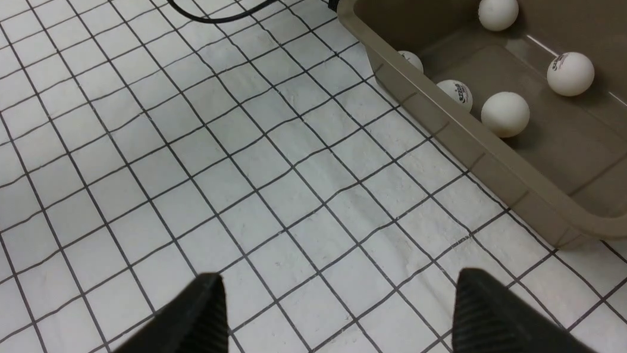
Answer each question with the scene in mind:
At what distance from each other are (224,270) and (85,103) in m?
0.245

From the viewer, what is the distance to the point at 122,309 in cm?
41.9

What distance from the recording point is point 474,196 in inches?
18.00

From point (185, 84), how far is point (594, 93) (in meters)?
0.401

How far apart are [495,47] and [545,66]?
54 millimetres

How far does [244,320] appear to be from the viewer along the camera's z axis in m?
0.408

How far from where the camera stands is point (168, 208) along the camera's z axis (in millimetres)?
470

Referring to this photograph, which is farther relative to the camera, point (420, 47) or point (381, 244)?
point (420, 47)

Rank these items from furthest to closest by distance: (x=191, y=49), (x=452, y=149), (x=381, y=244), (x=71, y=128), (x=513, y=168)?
1. (x=191, y=49)
2. (x=71, y=128)
3. (x=452, y=149)
4. (x=381, y=244)
5. (x=513, y=168)

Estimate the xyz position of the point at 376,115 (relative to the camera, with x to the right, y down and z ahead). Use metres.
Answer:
(0.060, -0.058, 0.516)

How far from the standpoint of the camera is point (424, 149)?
490 millimetres

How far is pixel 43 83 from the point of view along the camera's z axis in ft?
1.858

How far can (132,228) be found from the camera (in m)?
0.460

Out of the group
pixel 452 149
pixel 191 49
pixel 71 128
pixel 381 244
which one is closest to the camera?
pixel 381 244

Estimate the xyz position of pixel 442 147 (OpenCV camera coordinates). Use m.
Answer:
(0.117, -0.027, 0.490)

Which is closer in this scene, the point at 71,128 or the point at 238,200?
the point at 238,200

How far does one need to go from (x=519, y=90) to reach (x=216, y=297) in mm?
481

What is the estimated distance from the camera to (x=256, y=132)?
513 millimetres

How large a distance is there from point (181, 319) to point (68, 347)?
36.3 cm

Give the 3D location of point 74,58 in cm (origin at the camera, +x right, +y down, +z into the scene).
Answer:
(-25.7, -12.7, 58.6)

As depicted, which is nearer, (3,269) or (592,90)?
(3,269)

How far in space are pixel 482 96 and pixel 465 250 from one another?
170mm

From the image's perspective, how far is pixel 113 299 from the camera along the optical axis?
424 mm
